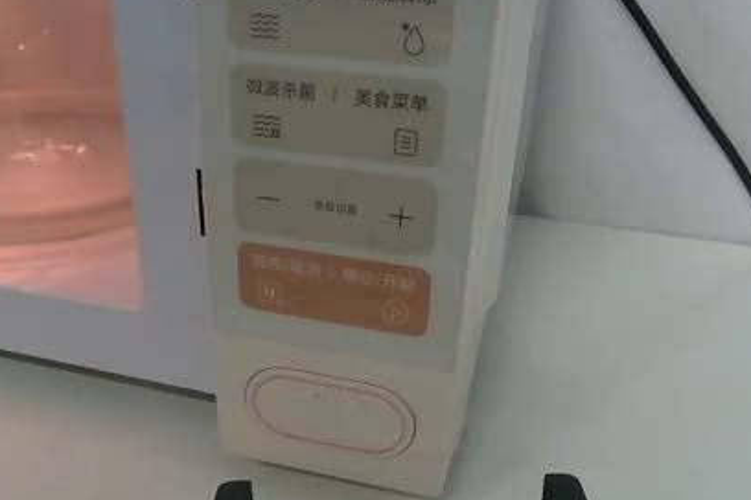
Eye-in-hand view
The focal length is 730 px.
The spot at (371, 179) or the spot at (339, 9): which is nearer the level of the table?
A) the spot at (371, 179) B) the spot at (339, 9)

A) the spot at (371, 179)

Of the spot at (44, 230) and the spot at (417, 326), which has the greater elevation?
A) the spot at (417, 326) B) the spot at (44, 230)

A) the spot at (417, 326)

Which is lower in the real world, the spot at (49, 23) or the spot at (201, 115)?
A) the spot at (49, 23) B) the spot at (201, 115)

A) the spot at (49, 23)

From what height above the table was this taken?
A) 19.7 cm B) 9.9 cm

A) 19.7 cm

